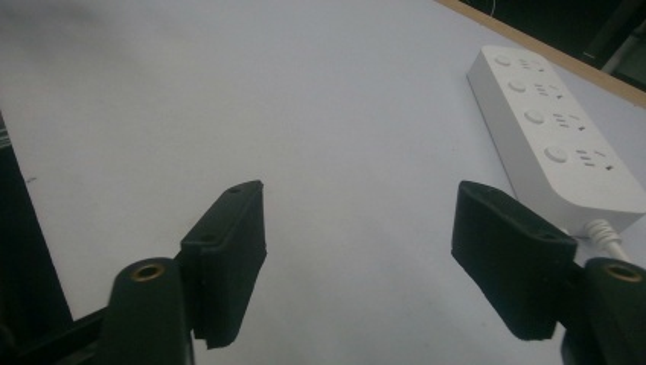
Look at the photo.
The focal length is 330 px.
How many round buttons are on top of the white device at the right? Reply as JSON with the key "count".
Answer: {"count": 4}
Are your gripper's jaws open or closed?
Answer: Your gripper's jaws are open, with a clear gap between them.
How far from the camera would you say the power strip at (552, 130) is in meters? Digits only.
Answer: 0.246
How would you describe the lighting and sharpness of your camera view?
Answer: Dim and slightly hazy
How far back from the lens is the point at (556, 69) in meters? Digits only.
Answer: 0.379
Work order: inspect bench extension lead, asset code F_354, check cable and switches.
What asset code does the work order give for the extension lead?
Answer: F_354
